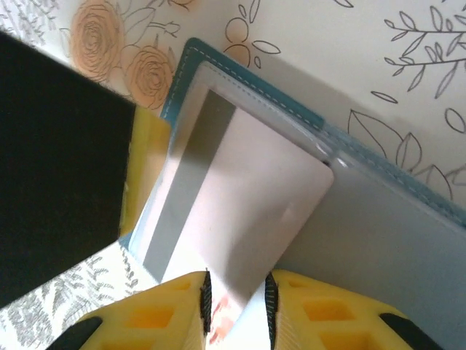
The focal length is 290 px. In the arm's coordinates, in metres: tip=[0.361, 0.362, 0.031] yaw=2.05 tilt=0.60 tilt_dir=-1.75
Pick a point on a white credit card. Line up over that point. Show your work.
White credit card: at (240, 197)
Spot straight below the gripper: (245, 277)
Error right in the picture ≈ 0.000 m
Error up in the picture ≈ 0.027 m
Picture right, in the arm's axes = (cos(yaw), sin(yaw)) = (cos(2.05), sin(2.05)) = (-0.461, 0.887)
Picture up, in the arm's axes = (-sin(yaw), cos(yaw)) = (-0.887, -0.461)
Move = error right × picture right + error up × picture up = 0.000 × (-0.461, 0.887) + 0.027 × (-0.887, -0.461) = (-0.024, -0.012) m
Target = tip + move = (0.361, 0.362) + (-0.024, -0.012) = (0.337, 0.350) m
Length of the move = √((-0.024)² + (-0.012)²) = 0.027 m
Lined up before moving (within 0.02 m)? 0.027 ≥ 0.02, so no
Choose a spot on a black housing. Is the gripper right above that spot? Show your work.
Black housing: at (58, 160)
Spot straight below the gripper: (245, 277)
Error right in the picture ≈ -0.013 m
Error up in the picture ≈ 0.042 m
Picture right, in the arm's axes = (cos(yaw), sin(yaw)) = (cos(2.05), sin(2.05)) = (-0.461, 0.887)
Picture up, in the arm's axes = (-sin(yaw), cos(yaw)) = (-0.887, -0.461)
Move = error right × picture right + error up × picture up = -0.013 × (-0.461, 0.887) + 0.042 × (-0.887, -0.461) = (-0.031, -0.031) m
Target = tip + move = (0.361, 0.362) + (-0.031, -0.031) = (0.330, 0.331) m
Length of the move = √((-0.031)² + (-0.031)²) = 0.044 m
Lined up (within 0.02 m)? 0.044 ≥ 0.02, so no
